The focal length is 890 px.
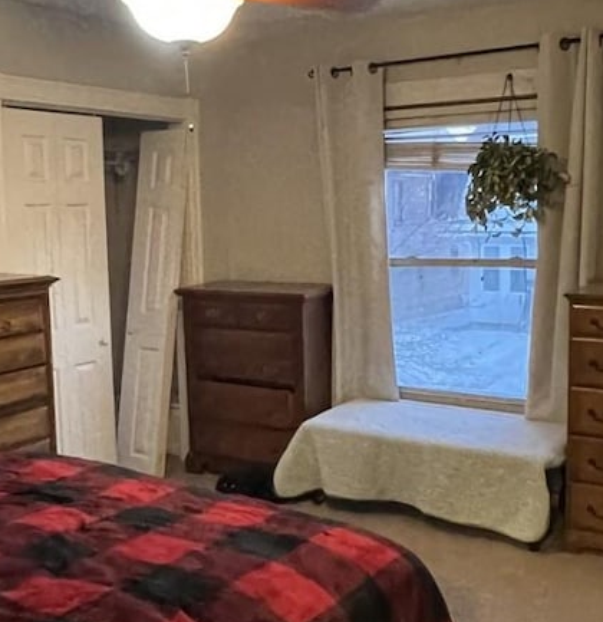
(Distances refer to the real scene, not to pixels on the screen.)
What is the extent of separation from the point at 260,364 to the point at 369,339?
59cm

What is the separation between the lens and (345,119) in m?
4.65

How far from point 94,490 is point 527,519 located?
211cm

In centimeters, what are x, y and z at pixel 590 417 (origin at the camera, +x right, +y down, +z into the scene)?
(118, 44, 367)

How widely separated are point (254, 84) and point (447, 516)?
2.60m

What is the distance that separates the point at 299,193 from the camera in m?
4.95

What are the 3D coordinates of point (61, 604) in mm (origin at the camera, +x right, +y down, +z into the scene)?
(-454, 552, 1663)

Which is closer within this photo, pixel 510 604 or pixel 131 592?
pixel 131 592

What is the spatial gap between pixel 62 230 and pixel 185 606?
3.02m

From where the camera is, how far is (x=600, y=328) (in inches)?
142

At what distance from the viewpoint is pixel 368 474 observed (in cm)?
418

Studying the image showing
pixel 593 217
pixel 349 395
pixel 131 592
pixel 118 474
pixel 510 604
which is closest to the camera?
pixel 131 592

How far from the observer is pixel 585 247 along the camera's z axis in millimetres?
4005

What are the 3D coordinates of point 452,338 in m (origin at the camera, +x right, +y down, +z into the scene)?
(0.80, 0.14, 4.72)

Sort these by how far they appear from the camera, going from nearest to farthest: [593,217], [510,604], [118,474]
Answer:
1. [118,474]
2. [510,604]
3. [593,217]

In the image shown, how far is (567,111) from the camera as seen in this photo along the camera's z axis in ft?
13.3

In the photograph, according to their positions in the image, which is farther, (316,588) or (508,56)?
(508,56)

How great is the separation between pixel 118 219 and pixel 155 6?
3.07m

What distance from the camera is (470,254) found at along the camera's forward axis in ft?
15.1

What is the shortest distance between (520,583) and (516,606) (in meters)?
0.20

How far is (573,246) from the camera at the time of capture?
403cm

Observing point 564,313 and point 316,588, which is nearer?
point 316,588

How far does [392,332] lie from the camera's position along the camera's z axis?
15.5 ft
